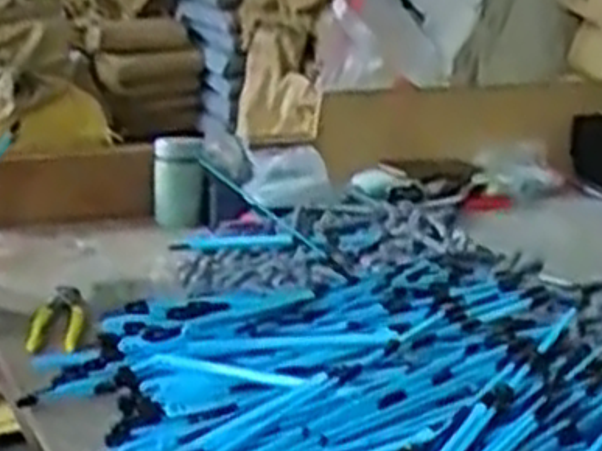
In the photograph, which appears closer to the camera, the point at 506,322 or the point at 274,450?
the point at 274,450

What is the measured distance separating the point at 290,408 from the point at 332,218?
677 millimetres

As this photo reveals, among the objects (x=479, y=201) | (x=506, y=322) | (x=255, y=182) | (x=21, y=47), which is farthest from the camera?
(x=21, y=47)

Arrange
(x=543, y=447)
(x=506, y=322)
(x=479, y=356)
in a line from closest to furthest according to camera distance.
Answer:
(x=543, y=447) < (x=479, y=356) < (x=506, y=322)

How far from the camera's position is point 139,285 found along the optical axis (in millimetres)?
1200

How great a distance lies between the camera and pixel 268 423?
2.143 feet

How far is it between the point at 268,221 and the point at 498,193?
380mm

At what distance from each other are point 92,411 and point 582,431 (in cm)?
43.1

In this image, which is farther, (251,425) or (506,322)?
(506,322)

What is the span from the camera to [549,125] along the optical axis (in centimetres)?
170.1

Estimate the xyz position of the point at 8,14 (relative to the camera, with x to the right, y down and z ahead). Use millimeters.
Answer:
(-583, -421, 2161)

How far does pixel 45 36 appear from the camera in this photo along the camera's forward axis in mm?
2300

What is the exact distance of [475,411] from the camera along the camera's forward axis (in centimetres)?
63.6

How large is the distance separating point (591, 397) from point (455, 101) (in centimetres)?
103.7

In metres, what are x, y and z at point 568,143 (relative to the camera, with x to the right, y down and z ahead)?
(0.408, -0.125, 1.725)

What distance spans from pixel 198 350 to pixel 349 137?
85.0 cm

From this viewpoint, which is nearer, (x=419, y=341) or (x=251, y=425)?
(x=251, y=425)

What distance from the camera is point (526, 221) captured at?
4.906 ft

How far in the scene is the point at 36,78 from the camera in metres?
2.339

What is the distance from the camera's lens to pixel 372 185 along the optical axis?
150.8cm

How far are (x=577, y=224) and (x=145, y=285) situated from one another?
59.8 cm

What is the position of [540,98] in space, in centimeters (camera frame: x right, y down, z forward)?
(35.6, -18.9, 167.9)

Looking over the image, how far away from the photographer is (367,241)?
1.284 metres
